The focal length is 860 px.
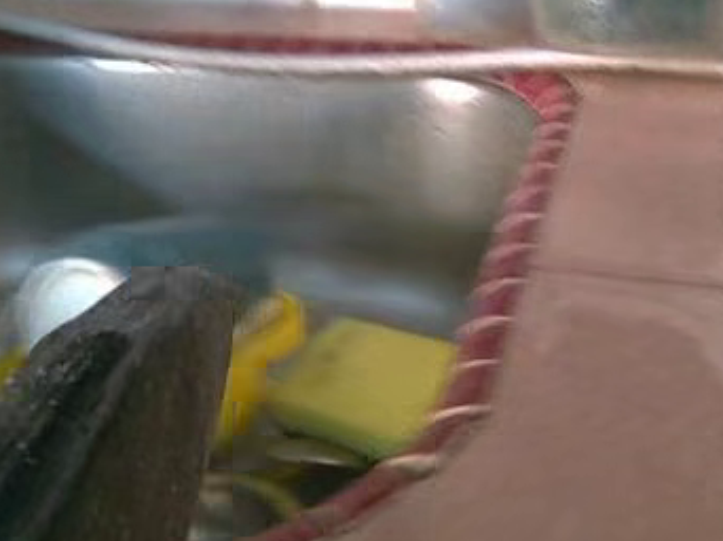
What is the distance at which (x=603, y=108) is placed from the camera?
34.3 cm

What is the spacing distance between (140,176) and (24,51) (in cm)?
9.3

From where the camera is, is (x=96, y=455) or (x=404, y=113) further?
(x=404, y=113)

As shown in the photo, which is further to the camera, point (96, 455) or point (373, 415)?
point (373, 415)

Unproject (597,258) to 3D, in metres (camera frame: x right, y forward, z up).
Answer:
(0.068, 0.244, 0.004)

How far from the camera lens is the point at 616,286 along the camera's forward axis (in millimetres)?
231

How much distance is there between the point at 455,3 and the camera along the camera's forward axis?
0.417 meters

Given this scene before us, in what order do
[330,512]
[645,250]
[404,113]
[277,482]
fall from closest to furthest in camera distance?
1. [330,512]
2. [645,250]
3. [277,482]
4. [404,113]

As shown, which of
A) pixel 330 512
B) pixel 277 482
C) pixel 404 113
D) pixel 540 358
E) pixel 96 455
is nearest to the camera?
pixel 96 455

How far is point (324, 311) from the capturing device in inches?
18.45

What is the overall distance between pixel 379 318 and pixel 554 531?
0.992ft

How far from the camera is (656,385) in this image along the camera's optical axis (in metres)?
0.194

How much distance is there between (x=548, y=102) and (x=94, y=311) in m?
0.308

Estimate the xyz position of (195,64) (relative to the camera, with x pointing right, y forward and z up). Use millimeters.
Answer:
(-86, 452, 108)

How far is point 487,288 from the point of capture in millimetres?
242

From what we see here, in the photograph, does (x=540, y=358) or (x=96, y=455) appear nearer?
(x=96, y=455)

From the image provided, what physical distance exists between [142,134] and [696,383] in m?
0.369

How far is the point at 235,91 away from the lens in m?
0.454

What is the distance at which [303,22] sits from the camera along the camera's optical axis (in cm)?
47.7

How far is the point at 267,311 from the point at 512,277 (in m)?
0.183

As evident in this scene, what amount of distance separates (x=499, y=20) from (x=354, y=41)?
0.077m

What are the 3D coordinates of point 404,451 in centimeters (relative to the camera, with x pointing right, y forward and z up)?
(1.0, 18.9, -4.0)

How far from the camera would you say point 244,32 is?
468mm
